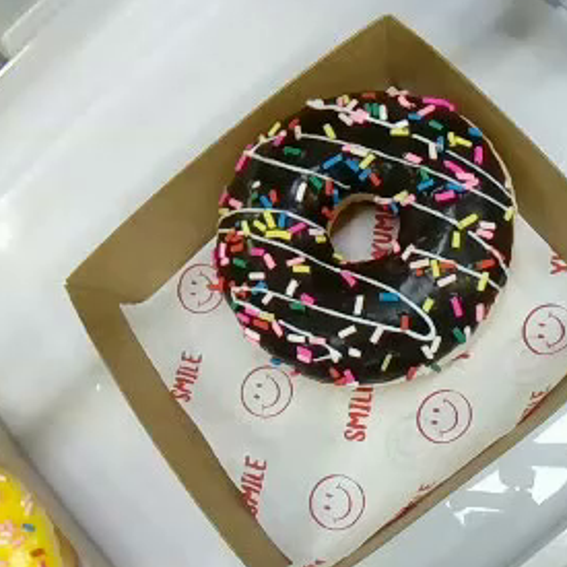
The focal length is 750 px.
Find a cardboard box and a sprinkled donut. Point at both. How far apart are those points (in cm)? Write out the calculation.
Cardboard box: pixel (170, 227), depth ~ 24.5 cm
Sprinkled donut: pixel (376, 320), depth ~ 20.8 cm
Gap across the image ~ 7.7 cm
Depth gap = 24.5 - 20.8 = 3.7 cm
Total distance = sqrt(gap across the image**2 + depth gap**2) = sqrt(7.7**2 + 3.7**2) = 8.5 cm
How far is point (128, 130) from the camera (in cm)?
27.6
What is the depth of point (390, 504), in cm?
23.0
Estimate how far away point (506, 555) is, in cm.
22.0
